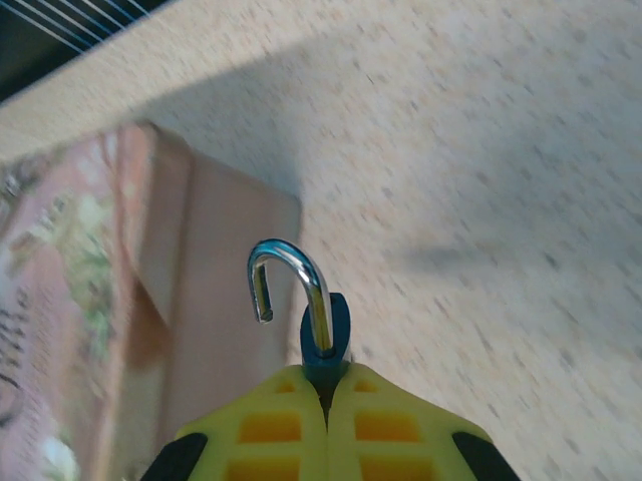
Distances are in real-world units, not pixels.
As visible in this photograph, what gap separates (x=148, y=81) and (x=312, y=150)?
0.609ft

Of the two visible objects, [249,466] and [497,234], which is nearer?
[249,466]

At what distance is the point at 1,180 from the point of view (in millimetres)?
189

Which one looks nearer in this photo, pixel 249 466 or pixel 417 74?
pixel 249 466

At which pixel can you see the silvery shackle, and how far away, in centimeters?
(315, 296), 8.4 centimeters

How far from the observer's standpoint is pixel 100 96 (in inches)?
13.72

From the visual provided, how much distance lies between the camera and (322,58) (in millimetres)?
213

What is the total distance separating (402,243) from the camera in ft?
0.55

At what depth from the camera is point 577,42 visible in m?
0.15

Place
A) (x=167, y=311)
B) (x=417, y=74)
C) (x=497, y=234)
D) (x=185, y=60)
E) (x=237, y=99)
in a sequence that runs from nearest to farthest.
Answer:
(x=167, y=311) < (x=497, y=234) < (x=417, y=74) < (x=237, y=99) < (x=185, y=60)

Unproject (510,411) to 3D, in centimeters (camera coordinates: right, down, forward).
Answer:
(6.5, 5.8, 13.5)

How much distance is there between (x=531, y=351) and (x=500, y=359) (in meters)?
0.01

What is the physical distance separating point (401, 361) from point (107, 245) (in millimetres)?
117

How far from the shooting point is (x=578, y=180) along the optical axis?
0.14 m

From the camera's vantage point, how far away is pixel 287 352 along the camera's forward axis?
0.621 feet

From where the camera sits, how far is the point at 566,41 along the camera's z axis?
148 mm

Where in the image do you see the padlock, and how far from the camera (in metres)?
(325, 336), 0.086 metres

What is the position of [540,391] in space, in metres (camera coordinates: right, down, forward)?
(0.073, 0.050, 0.131)

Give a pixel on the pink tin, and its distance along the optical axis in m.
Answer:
(70, 261), 0.140 m

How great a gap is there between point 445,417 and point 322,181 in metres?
0.14
